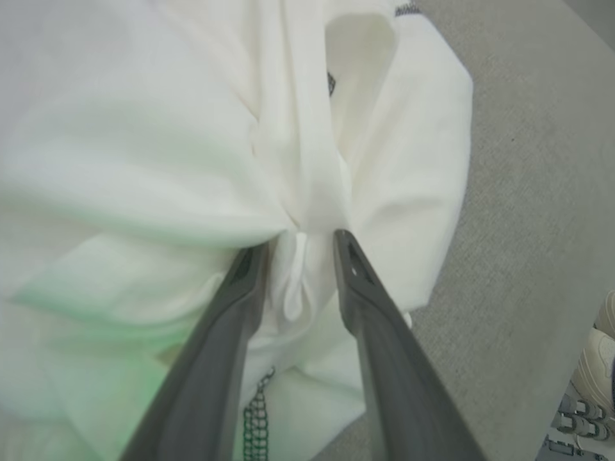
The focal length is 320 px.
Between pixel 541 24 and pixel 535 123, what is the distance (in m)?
0.15

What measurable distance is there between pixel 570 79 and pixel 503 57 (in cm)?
8.0

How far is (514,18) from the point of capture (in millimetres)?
289

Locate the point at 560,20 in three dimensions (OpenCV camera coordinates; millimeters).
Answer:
(267, -222, 322)

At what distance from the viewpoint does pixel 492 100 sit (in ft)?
0.77

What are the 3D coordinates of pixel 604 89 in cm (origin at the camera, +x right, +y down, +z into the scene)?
(28.3, -13.4, 29.4)

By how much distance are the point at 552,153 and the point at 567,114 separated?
0.190 ft

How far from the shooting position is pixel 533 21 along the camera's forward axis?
0.30 meters

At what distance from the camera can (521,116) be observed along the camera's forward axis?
9.59 inches

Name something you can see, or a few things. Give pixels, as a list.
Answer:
- garment (136,161)

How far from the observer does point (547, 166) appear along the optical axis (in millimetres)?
228

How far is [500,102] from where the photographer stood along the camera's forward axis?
0.783ft

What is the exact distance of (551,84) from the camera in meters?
0.27

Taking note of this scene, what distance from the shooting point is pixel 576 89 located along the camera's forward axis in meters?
0.28

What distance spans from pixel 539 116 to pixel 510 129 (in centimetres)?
3.9
